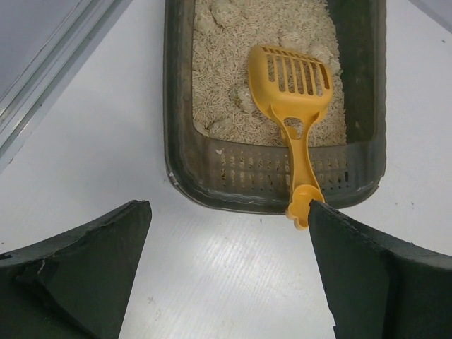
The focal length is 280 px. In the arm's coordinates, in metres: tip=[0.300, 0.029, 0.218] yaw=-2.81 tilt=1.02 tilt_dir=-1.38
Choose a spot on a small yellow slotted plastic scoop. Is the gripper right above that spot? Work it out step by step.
Small yellow slotted plastic scoop: pixel (291, 84)
Going straight down, the gripper lands at: (190, 207)
Error right in the picture: about 0.104 m
Error up in the picture: about 0.141 m
Picture right, in the arm's axes = (cos(yaw), sin(yaw)) = (cos(-2.81), sin(-2.81)) = (-0.946, -0.326)
Picture up, in the arm's axes = (-sin(yaw), cos(yaw)) = (0.326, -0.946)
Move = error right * picture right + error up * picture up = 0.104 * (-0.946, -0.326) + 0.141 * (0.326, -0.946) = (-0.052, -0.167) m
Target = tip + move = (0.300, 0.029) + (-0.052, -0.167) = (0.248, -0.138) m
Distance to move = sqrt((-0.052)^2 + (-0.167)^2) = 0.175 m
Lined up (within 0.02 m)? 0.175 >= 0.02, so no
